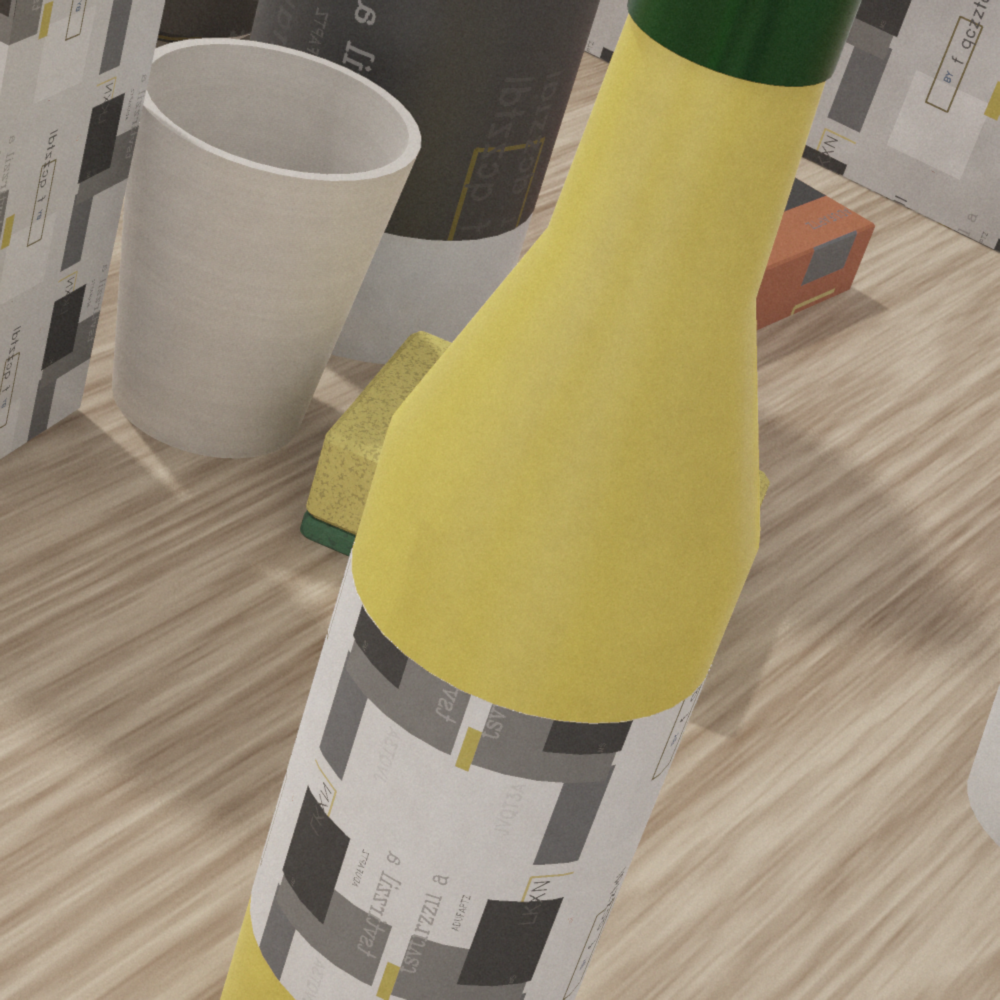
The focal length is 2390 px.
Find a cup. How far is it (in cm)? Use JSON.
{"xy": [247, 237], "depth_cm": 55.4}
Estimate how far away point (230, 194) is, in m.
0.547
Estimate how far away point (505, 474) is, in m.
0.342
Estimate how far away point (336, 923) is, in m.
0.388
